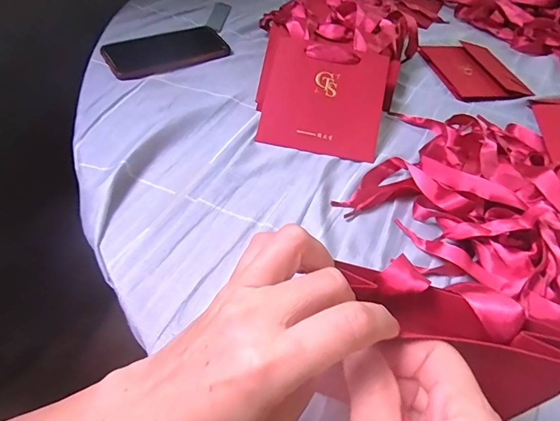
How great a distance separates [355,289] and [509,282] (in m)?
0.215

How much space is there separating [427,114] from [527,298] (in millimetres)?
282

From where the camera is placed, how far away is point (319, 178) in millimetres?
407

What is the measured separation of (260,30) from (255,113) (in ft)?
0.688

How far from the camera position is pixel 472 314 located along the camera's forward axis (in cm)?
18.6

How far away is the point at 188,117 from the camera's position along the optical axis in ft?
1.477

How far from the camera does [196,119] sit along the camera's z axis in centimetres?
45.0

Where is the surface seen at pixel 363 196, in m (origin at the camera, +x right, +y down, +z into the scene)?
(0.089, -0.015, 0.402)

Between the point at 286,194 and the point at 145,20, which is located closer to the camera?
the point at 286,194

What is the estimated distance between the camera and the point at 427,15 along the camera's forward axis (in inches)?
27.00

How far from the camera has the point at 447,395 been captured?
151 millimetres

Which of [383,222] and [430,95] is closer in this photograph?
[383,222]

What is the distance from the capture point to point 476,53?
2.015 feet

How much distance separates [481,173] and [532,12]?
0.506 metres

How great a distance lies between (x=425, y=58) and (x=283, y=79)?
0.913ft

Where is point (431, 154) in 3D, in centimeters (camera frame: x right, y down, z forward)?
(17.0, -6.3, 42.4)

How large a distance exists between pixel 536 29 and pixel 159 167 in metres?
0.701

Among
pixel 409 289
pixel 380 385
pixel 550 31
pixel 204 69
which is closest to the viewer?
pixel 380 385

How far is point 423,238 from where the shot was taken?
0.378 metres

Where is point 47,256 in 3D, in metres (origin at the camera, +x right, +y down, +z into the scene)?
(-0.400, 0.078, 0.656)

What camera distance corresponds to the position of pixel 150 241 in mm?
346

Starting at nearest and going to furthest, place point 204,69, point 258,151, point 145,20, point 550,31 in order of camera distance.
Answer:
point 258,151 < point 204,69 < point 145,20 < point 550,31

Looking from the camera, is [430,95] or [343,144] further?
[430,95]
